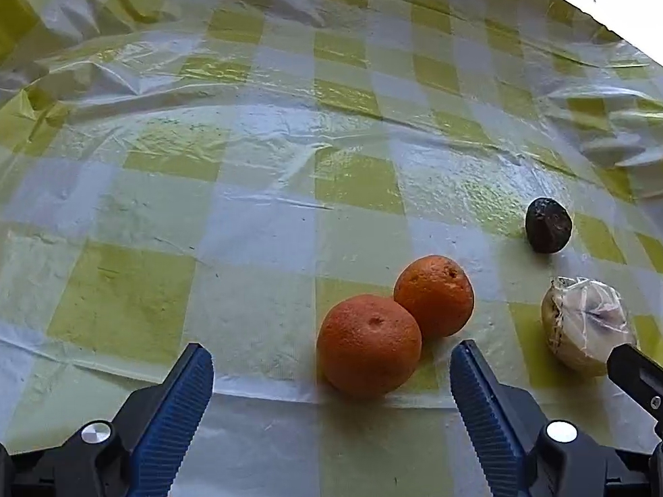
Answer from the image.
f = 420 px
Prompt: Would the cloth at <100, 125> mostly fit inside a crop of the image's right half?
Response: No.

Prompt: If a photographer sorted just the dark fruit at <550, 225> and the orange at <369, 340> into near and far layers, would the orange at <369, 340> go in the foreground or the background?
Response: The foreground.

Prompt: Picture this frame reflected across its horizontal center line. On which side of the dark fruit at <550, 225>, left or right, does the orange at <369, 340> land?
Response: Left.

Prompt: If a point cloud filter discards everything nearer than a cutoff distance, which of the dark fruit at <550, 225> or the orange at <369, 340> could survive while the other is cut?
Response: The dark fruit.

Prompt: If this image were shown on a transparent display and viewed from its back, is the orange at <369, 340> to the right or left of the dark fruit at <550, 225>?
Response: Right.

